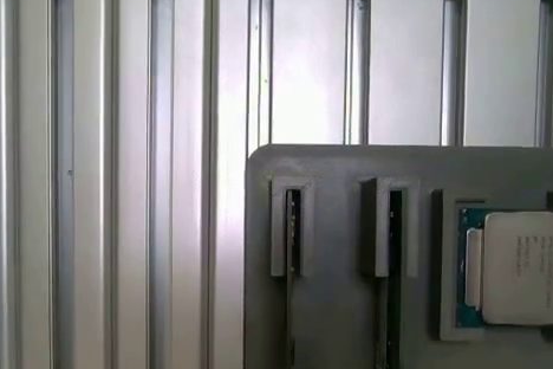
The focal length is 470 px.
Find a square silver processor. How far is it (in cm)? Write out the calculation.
Location: (532, 280)
Opposite edges: (532, 212), (532, 325)
Size in pixels = 325 - 212 = 113 px
Physical size: about 4.2 cm
Distance from the camera = focal length * physical size / size in pixels = 470 * 4.2 / 113 = 17.5 cm
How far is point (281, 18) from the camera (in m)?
0.186
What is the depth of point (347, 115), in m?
0.189
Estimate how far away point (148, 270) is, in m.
0.190
